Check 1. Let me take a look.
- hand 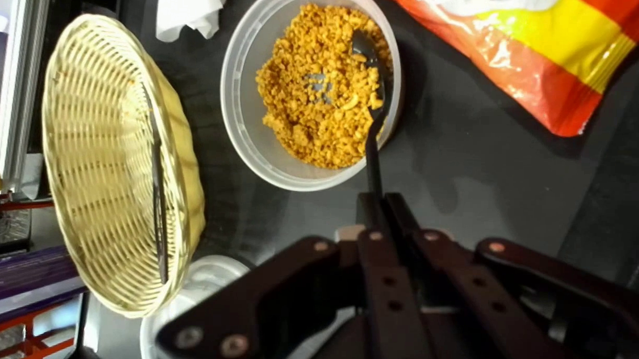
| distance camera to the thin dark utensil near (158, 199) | 0.307 m |
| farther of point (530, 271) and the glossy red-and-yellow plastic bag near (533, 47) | the glossy red-and-yellow plastic bag near (533, 47) |
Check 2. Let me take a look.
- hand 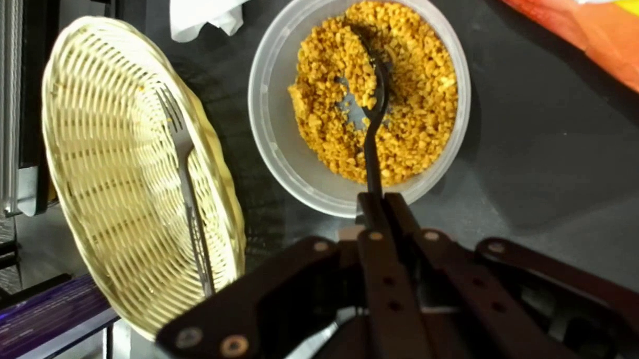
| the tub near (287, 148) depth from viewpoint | 0.226 m |
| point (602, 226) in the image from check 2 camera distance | 0.192 m |
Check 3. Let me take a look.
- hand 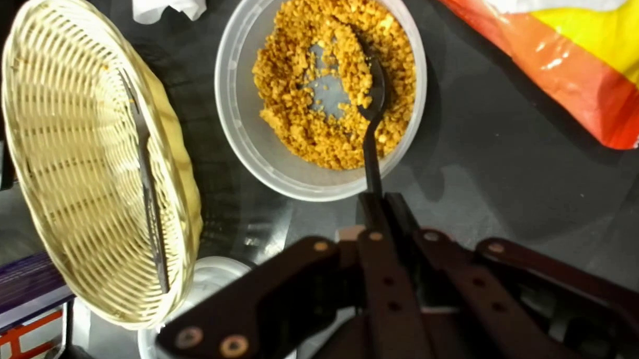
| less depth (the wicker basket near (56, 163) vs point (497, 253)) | point (497, 253) |
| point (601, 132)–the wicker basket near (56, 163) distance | 0.360 m |
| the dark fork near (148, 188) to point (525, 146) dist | 0.245 m |
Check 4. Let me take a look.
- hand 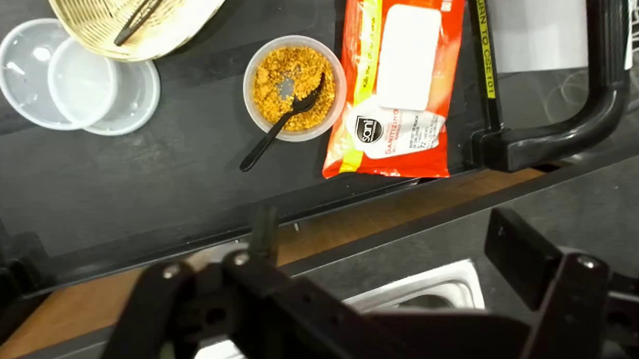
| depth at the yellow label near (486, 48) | 0.497 m |
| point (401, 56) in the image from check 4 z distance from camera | 0.440 m |
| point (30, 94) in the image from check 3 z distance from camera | 0.294 m |
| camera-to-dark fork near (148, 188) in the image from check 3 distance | 0.279 m |
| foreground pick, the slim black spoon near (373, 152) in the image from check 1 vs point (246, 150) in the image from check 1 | the slim black spoon near (373, 152) in the image from check 1 |
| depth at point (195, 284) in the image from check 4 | 0.107 m |
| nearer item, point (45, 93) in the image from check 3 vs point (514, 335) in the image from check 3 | point (514, 335) in the image from check 3 |
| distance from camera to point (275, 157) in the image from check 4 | 0.500 m |
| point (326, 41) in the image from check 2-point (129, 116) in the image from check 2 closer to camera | point (326, 41) in the image from check 2 |
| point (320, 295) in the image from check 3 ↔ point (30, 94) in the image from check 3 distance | 0.302 m |
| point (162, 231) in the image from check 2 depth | 0.329 m |
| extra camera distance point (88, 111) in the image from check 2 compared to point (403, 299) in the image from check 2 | 0.212 m |
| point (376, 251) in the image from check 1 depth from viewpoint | 0.118 m |
